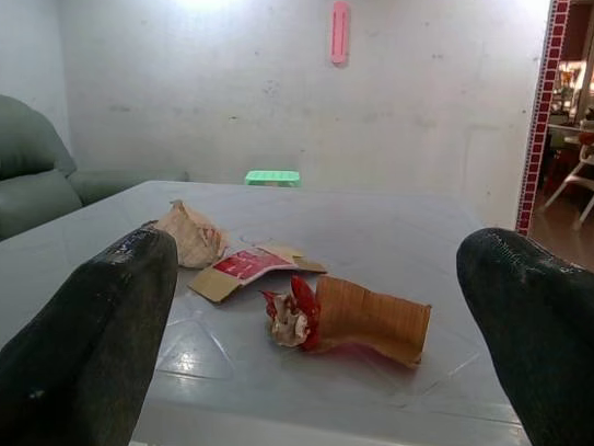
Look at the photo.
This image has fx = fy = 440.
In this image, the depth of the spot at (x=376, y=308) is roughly 0.41 m.
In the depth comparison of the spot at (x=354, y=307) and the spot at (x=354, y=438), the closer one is the spot at (x=354, y=438).
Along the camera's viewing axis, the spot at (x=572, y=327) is 0.07 m out.
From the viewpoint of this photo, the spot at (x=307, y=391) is 0.35 m away.
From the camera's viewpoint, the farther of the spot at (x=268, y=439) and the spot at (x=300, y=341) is the spot at (x=300, y=341).
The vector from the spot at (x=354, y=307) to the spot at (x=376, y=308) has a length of 0.02 m.
